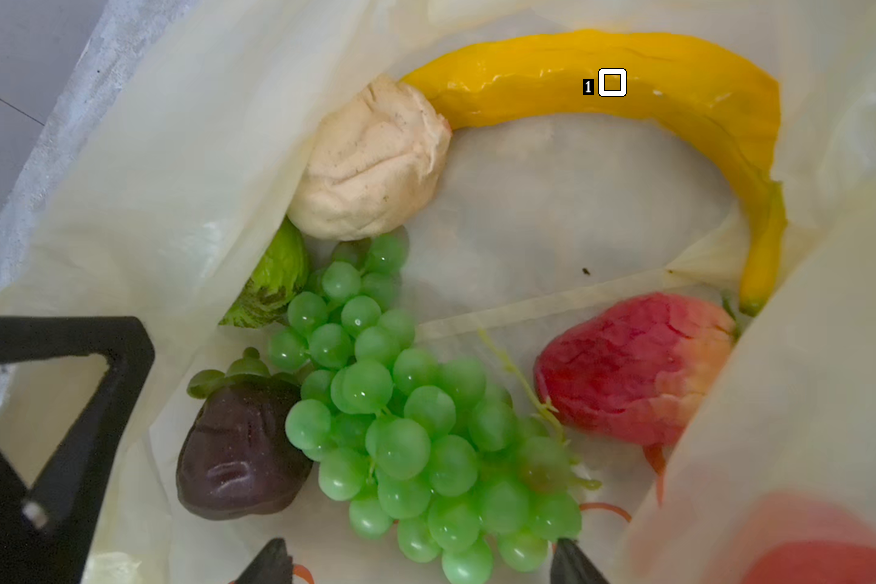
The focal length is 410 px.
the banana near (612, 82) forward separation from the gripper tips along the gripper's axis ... 12.8 cm
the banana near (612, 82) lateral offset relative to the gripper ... 7.7 cm right
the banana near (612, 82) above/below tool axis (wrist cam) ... 9.5 cm up
